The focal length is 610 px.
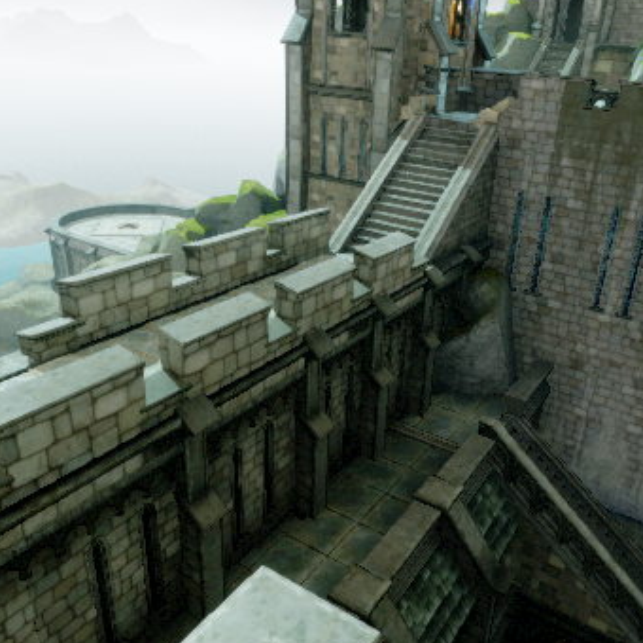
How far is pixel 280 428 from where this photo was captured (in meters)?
13.9

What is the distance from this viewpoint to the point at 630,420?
2005 cm

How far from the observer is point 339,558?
13943mm

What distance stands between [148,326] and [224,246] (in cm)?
286

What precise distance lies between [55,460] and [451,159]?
15734 mm

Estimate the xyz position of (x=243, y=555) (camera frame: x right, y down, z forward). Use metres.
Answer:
(-1.68, 5.23, 14.01)

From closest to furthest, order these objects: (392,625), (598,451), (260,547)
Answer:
(392,625), (260,547), (598,451)

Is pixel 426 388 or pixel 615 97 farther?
pixel 615 97

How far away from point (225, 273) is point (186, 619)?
7854 mm

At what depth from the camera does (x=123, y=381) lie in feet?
31.5

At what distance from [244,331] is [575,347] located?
13.9 m

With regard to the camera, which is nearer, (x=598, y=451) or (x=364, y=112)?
(x=598, y=451)

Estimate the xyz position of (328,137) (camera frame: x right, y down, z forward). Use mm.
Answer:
(373, -7679, 25087)

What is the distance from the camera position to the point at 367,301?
15138 millimetres

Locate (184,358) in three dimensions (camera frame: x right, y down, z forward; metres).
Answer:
(-2.25, 0.61, 10.54)

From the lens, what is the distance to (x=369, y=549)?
14.2m

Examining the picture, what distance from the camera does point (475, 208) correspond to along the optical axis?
20.0m

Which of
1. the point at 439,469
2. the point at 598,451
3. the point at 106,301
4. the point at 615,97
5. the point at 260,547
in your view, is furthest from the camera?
the point at 615,97

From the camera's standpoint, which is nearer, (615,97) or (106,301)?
(106,301)

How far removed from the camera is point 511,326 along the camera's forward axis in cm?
2112

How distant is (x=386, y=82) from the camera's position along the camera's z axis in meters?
22.1

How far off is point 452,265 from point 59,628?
534 inches

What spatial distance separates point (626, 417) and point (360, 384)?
33.9ft
